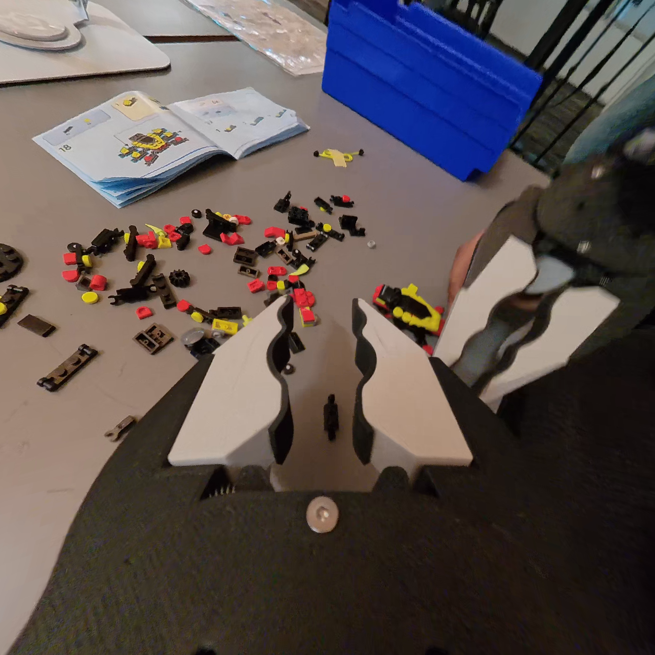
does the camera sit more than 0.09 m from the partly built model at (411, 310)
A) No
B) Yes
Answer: B) Yes
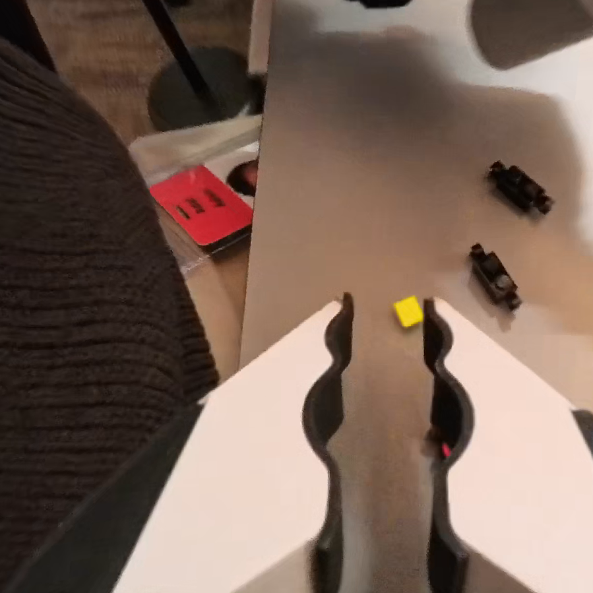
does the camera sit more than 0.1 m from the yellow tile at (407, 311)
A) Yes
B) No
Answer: A) Yes
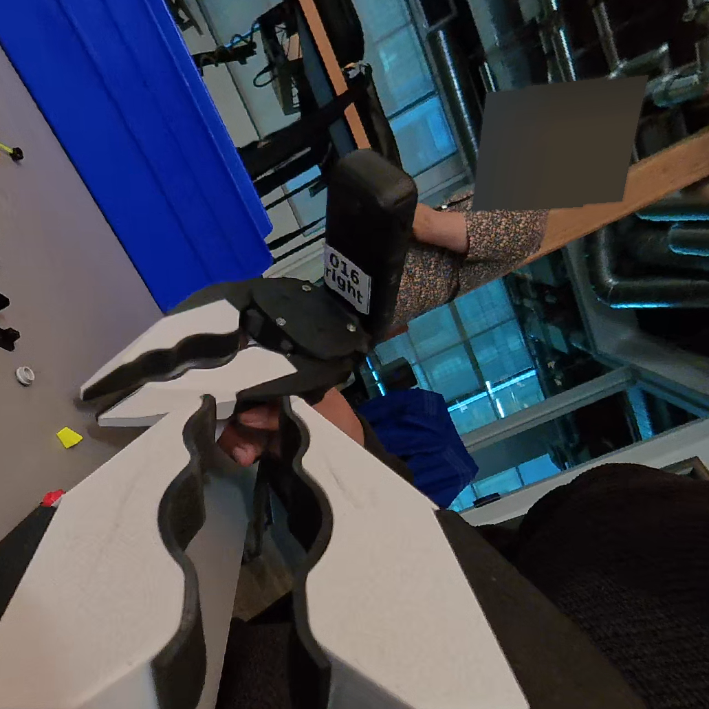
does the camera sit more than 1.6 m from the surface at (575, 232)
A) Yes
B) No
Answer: A) Yes
